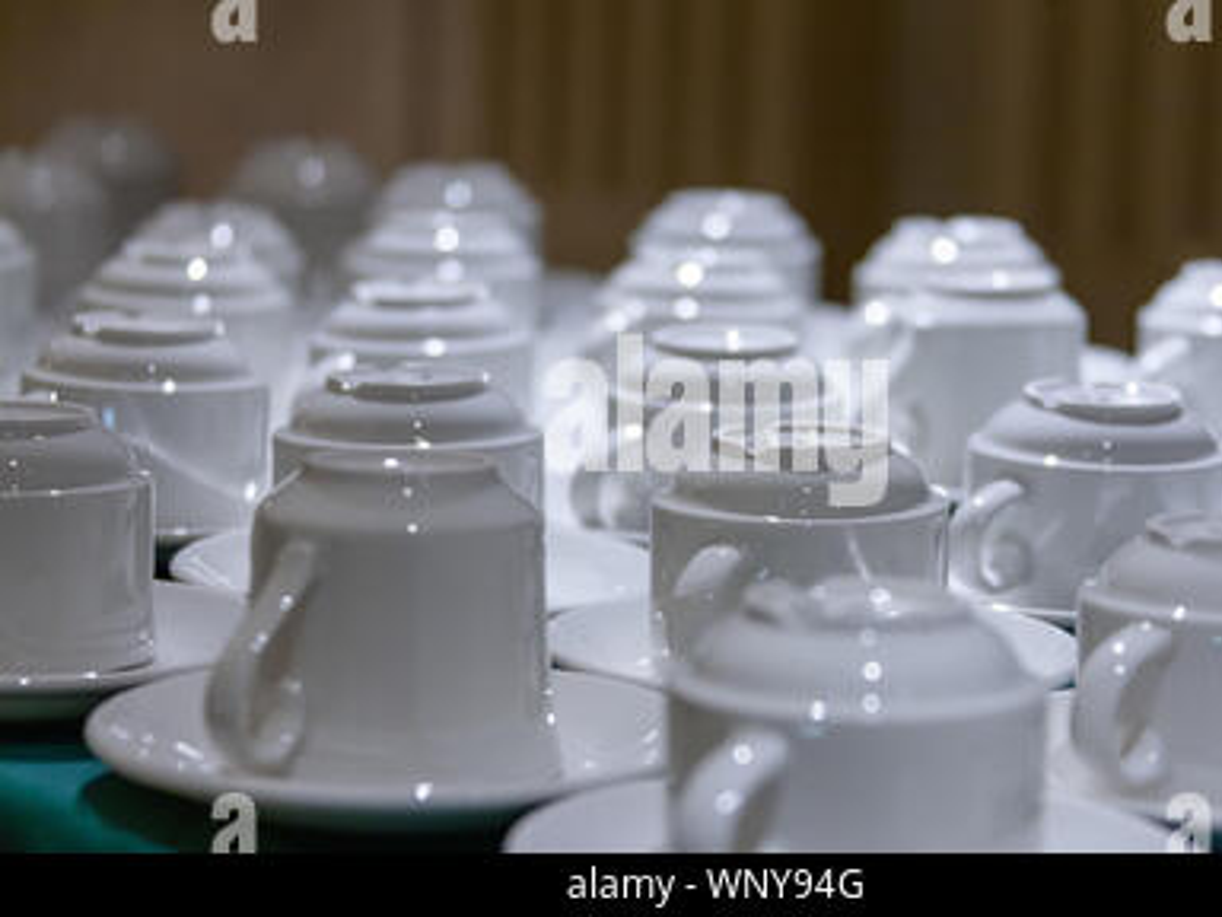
How long is the cup handle at (246, 667) at its longest point? [centimeters]

5.3

How much does the white saucer at (644, 826) measure along its longest side? [centimeters]

14.2

How far off is the white saucer at (644, 826) from whoever took this picture? [centimeters]

90.5

How wide must the gripper open to fit around the white ceramic cup at (854, 727)? [centimeters]

7.7

Depth to the cup handle at (246, 667), please. [centimeters]

95.0

